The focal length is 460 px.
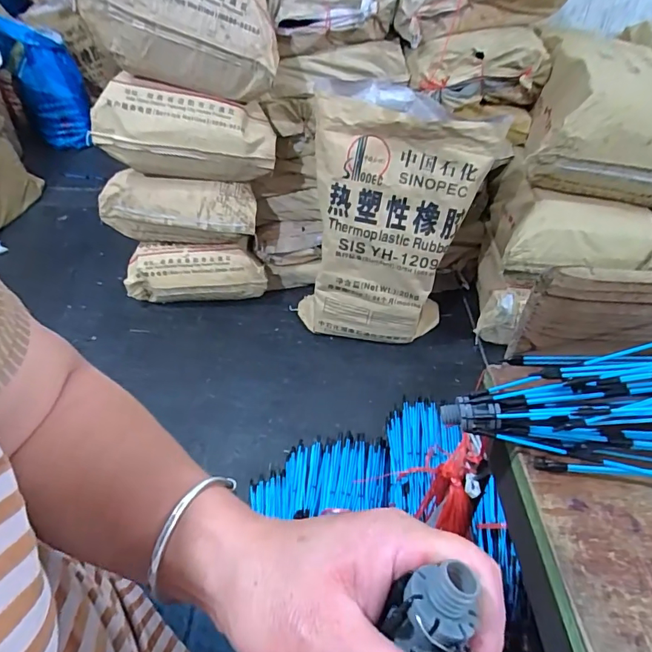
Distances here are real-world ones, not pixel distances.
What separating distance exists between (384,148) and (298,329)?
2.474ft

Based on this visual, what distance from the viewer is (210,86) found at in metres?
1.387

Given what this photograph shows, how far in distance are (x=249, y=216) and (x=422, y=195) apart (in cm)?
60.9

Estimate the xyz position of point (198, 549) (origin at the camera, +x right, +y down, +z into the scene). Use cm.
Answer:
(-5.3, 9.3, 19.1)

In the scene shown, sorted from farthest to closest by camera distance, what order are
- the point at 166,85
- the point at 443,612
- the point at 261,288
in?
the point at 261,288 > the point at 166,85 > the point at 443,612

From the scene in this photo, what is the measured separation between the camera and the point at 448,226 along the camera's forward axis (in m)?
1.263

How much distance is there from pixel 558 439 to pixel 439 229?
1050 mm

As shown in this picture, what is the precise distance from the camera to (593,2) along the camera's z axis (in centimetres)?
167.6

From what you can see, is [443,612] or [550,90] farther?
[550,90]

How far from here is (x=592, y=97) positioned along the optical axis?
1147 mm

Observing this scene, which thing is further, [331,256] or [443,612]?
[331,256]

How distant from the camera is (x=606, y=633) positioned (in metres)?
0.225

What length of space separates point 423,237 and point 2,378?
3.962 ft

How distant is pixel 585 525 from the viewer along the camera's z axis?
0.269m

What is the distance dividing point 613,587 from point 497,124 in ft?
3.611

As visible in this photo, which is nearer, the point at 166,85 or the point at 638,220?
the point at 638,220

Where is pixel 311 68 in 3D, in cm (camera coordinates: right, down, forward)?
(-4.6, -84.1, 150.0)

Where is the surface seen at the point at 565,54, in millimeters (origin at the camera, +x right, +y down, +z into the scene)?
(738, -836, 1415)

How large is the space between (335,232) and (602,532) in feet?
3.848

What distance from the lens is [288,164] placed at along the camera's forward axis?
1677 millimetres

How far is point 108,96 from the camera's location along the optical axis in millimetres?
1363

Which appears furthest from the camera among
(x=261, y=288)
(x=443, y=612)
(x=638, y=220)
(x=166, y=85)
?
(x=261, y=288)

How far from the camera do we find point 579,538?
26.3cm
